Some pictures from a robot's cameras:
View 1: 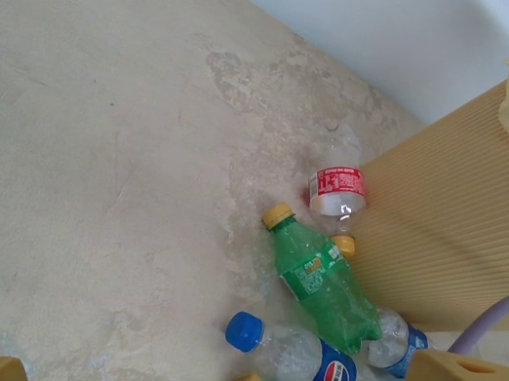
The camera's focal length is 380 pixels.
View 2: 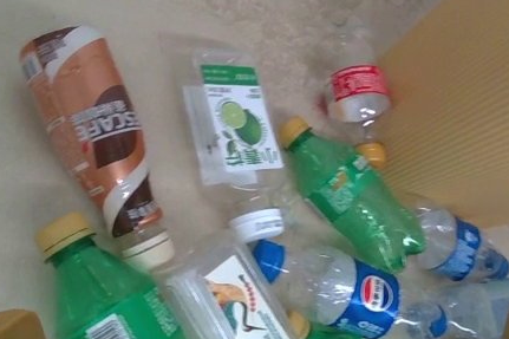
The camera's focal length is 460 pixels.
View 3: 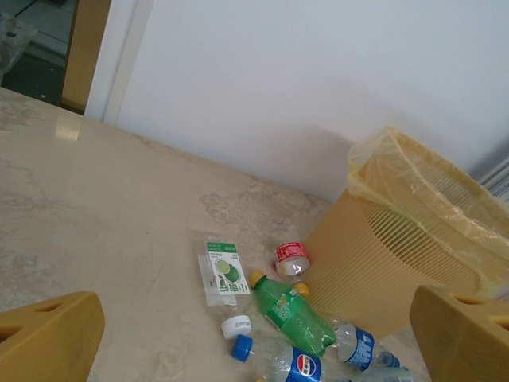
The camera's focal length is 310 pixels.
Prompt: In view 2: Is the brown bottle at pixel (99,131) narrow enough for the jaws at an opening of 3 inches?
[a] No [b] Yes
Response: b

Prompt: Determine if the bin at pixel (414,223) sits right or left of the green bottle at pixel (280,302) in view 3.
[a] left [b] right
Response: b

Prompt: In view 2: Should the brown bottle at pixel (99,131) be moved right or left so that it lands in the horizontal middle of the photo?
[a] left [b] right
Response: b

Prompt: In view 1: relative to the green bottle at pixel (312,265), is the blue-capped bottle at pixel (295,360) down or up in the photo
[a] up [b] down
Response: b

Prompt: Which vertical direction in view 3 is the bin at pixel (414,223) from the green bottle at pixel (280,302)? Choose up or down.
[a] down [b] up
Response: b

